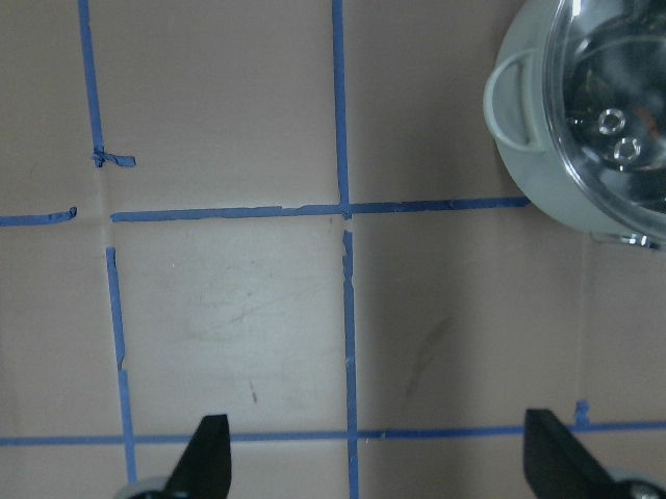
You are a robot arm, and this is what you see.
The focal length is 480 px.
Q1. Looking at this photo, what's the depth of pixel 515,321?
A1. Pixel 515,321 sits about 483 millimeters away.

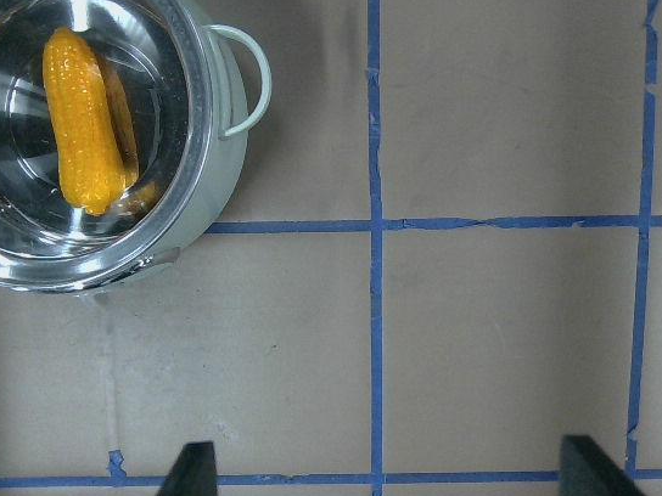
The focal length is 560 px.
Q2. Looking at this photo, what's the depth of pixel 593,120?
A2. Pixel 593,120 sits about 475 millimeters away.

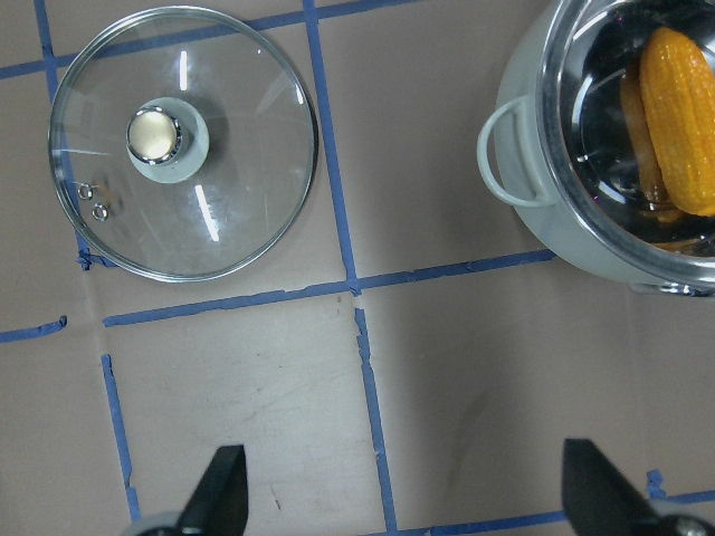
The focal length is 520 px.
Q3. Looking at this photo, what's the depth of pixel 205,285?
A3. Pixel 205,285 sits about 467 millimeters away.

